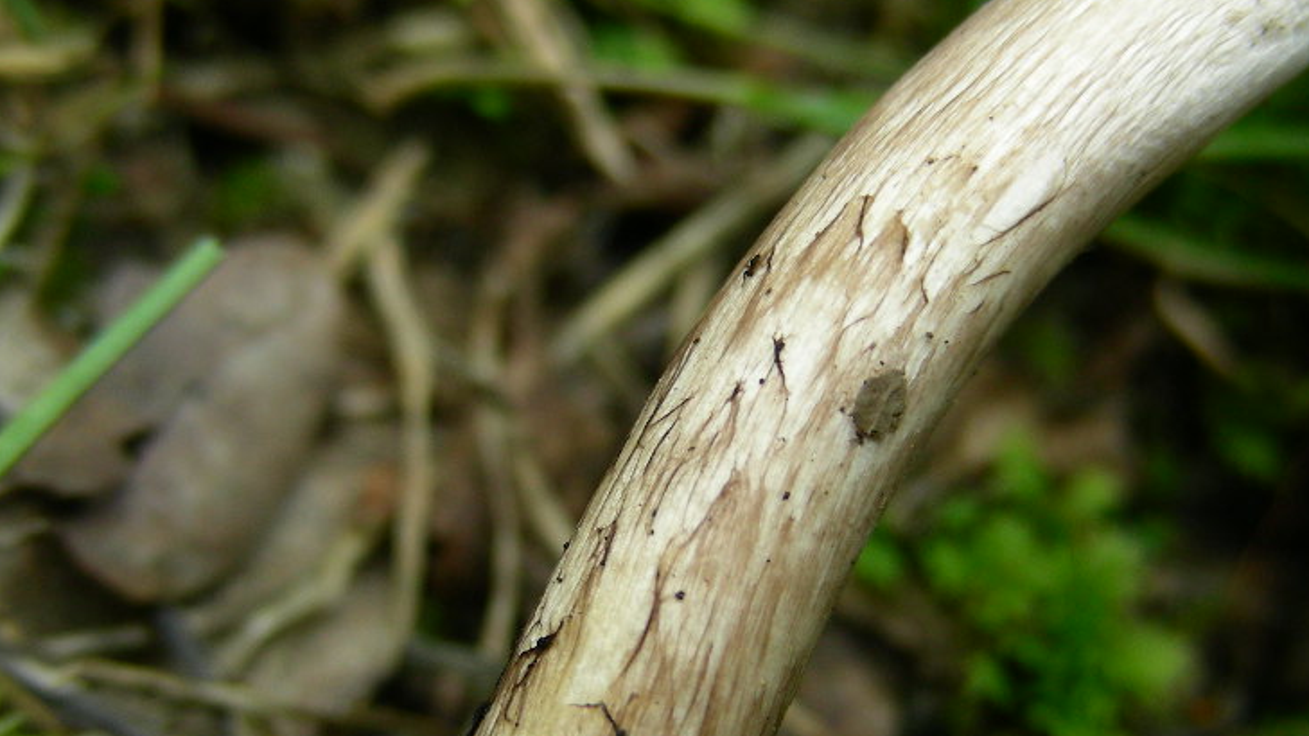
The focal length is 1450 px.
**Distance of the moss clump @ [1044, 604] from the lens? A rough figure will do. Don't use digits.**
Nine centimetres

